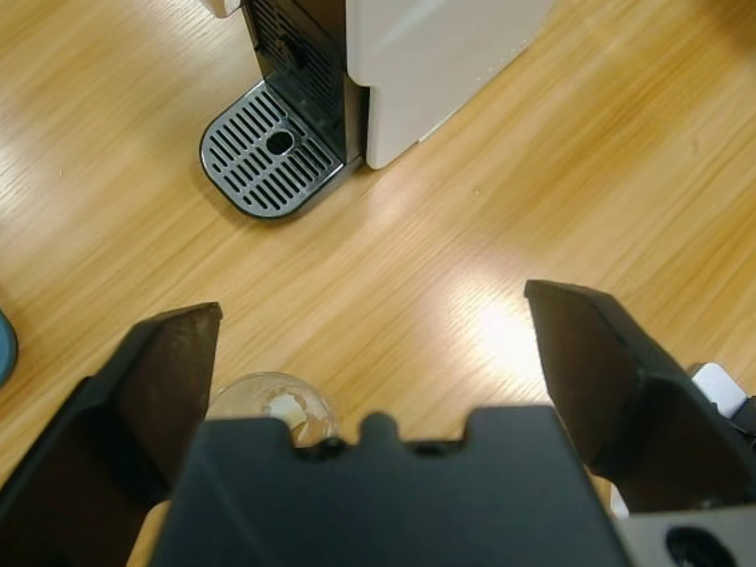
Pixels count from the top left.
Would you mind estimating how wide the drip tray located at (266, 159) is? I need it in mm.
83 mm

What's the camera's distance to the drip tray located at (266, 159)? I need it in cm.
27.2 cm

